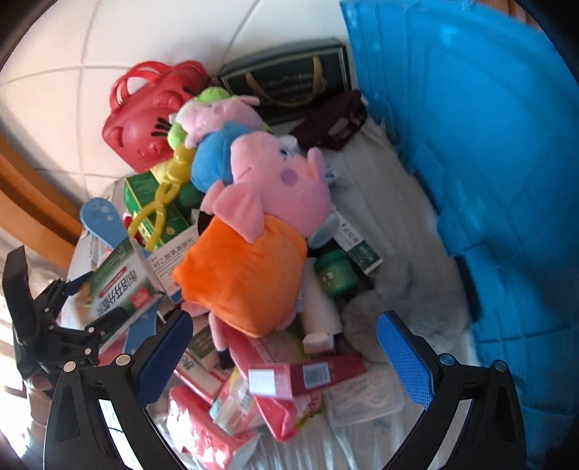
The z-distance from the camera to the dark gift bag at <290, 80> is 37 cm.
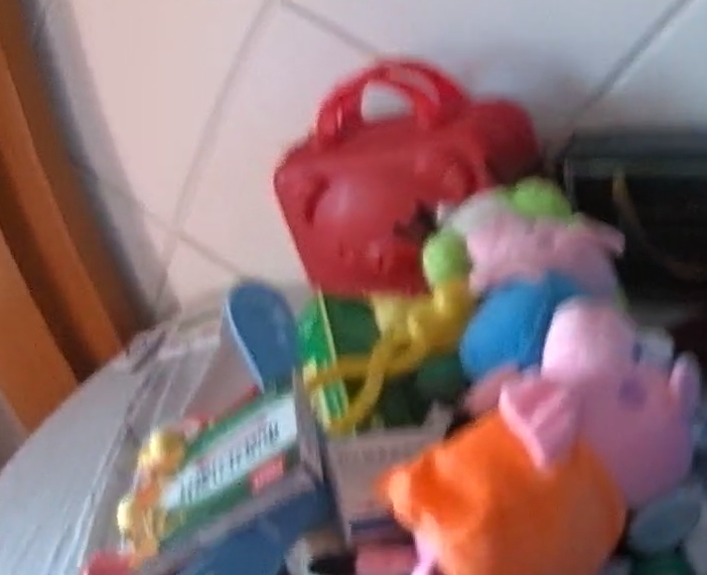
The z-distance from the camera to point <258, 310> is 43 cm.
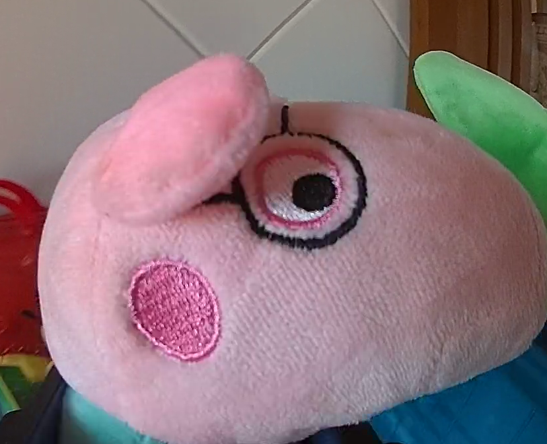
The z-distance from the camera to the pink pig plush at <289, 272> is 7 cm.
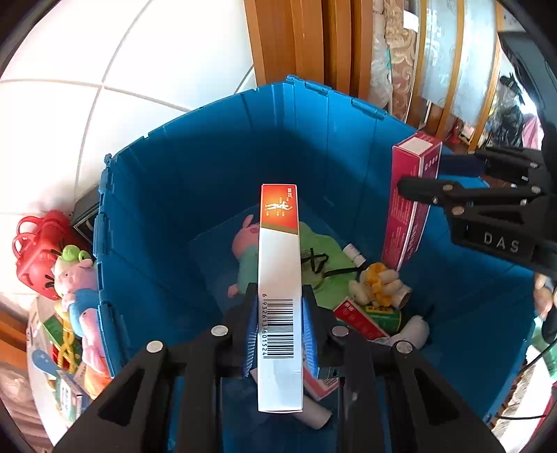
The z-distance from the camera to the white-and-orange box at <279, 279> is 11 cm.
